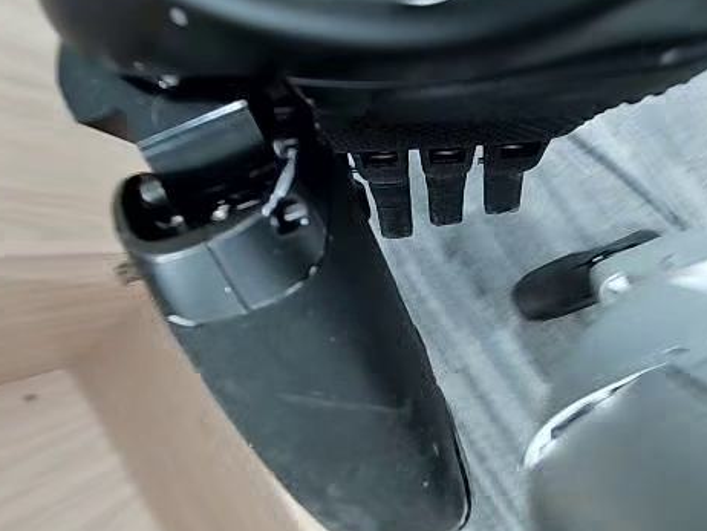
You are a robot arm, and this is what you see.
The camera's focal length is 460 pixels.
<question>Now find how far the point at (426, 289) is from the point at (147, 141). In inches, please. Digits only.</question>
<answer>21.5</answer>
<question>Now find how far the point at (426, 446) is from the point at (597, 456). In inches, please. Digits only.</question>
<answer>1.6</answer>
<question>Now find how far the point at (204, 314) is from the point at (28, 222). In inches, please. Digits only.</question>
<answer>14.7</answer>
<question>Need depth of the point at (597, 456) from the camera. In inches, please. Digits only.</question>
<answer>3.8</answer>
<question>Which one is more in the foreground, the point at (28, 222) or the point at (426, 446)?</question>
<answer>point at (426, 446)</answer>
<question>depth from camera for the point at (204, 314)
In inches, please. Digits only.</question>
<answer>2.6</answer>
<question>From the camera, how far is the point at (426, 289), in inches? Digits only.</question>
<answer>23.4</answer>
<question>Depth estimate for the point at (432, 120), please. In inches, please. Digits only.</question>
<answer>2.5</answer>
